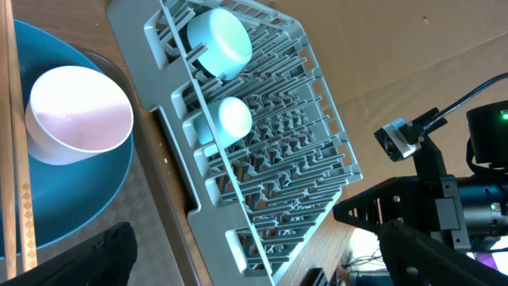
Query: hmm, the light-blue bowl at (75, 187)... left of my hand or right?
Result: Confirmed: left.
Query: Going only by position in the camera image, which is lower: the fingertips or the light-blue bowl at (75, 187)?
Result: In the camera image, the fingertips appear lower than the light-blue bowl at (75, 187).
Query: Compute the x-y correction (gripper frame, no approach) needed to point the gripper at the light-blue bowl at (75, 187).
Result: You'd move 18.0 cm left and 8.0 cm down.
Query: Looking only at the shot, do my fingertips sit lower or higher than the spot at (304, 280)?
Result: The fingertips are higher in the shot.
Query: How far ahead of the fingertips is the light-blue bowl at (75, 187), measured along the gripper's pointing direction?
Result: 13.8 cm.
